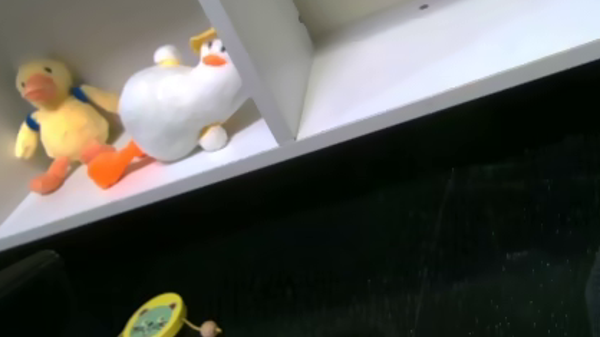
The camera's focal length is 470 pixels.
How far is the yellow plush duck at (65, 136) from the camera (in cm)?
47.9
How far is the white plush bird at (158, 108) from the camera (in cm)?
37.0
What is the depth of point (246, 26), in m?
0.31
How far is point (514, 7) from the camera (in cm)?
34.7
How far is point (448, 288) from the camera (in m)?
0.28
